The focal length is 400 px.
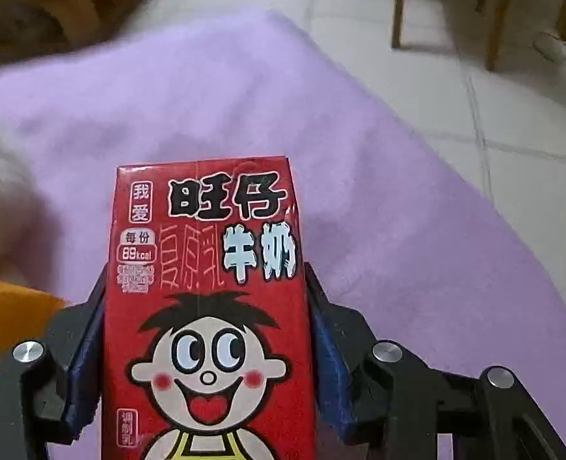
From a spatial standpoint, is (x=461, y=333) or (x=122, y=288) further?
(x=461, y=333)

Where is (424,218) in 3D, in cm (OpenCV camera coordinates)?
(6.0, -0.4, 16.3)

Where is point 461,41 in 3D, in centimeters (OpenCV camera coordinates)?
(78.5, -73.9, 144.5)

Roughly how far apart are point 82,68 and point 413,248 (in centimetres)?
21.6

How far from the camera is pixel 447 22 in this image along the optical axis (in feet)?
4.970

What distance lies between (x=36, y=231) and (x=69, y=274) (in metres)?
0.031

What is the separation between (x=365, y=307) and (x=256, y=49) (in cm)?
15.7

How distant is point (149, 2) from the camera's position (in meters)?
1.679

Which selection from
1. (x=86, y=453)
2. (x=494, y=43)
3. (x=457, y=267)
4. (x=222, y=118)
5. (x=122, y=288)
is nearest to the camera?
(x=122, y=288)

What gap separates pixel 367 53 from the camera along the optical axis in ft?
4.595

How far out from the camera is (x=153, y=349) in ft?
0.290

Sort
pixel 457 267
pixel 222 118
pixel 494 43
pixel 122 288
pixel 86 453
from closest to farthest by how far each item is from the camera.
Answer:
1. pixel 122 288
2. pixel 86 453
3. pixel 457 267
4. pixel 222 118
5. pixel 494 43

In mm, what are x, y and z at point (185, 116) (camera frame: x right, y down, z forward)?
(-48, -57, 192)

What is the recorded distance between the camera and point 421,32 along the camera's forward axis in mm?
1476

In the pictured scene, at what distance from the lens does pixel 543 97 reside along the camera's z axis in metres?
1.279

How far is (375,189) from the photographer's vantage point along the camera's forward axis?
169mm

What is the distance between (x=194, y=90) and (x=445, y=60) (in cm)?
147.5

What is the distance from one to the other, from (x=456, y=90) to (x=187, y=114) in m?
1.362

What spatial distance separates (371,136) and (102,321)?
0.141m

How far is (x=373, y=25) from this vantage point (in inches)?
58.98

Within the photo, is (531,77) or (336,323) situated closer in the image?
(336,323)

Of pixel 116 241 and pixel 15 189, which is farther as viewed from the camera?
pixel 15 189

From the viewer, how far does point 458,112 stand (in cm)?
123.8
